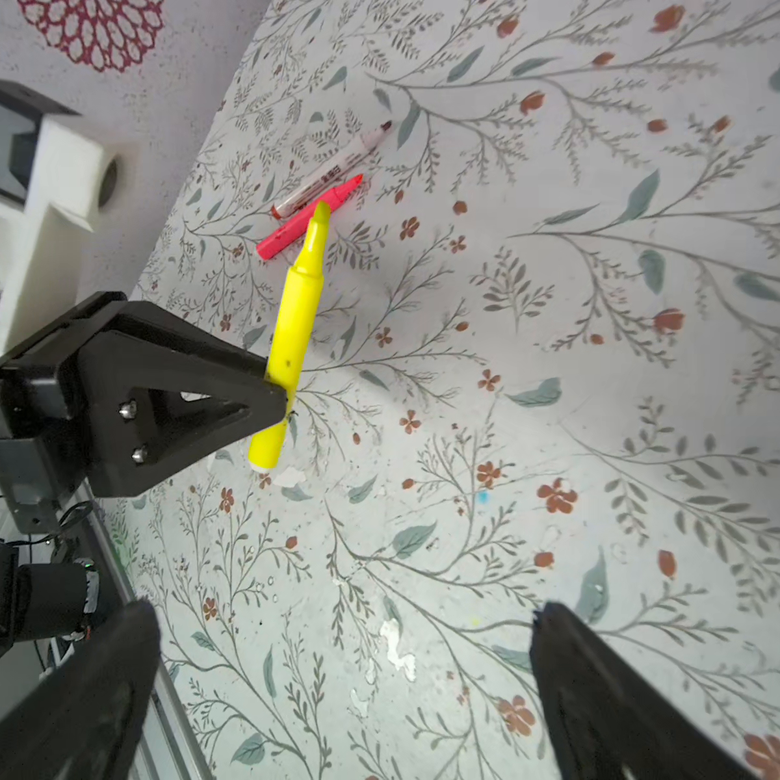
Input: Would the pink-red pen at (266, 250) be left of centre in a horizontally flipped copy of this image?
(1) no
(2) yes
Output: (1)
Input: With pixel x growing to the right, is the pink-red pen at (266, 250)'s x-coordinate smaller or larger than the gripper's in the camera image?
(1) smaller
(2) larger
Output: (1)
